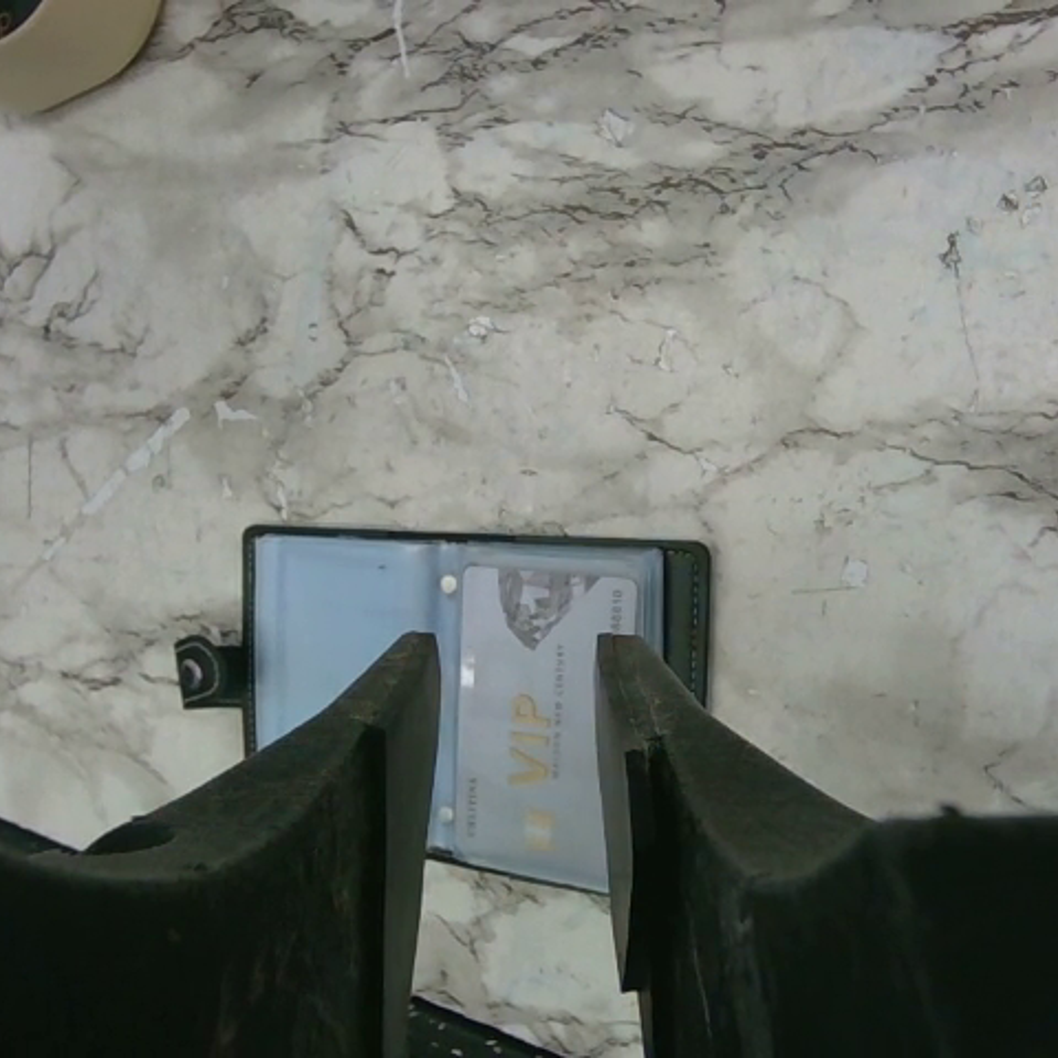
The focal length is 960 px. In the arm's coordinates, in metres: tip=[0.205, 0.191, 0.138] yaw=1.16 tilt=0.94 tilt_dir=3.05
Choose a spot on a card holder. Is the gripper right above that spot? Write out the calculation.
Card holder: pixel (327, 620)
Where the gripper would land: (709, 599)
Gap right in the picture: about -0.121 m
Gap up in the picture: about -0.009 m
Picture right, in the arm's axes = (cos(yaw), sin(yaw)) = (cos(1.16), sin(1.16)) = (0.399, 0.917)
Picture up, in the arm's axes = (-sin(yaw), cos(yaw)) = (-0.917, 0.399)
Move = gap right * picture right + gap up * picture up = -0.121 * (0.399, 0.917) + (-0.009) * (-0.917, 0.399) = (-0.040, -0.115) m
New position = tip + move = (0.205, 0.191) + (-0.040, -0.115) = (0.165, 0.076) m
Distance to move = sqrt((-0.040)^2 + (-0.115)^2) = 0.122 m
Lined up (within 0.02 m)? 0.122 >= 0.02, so no
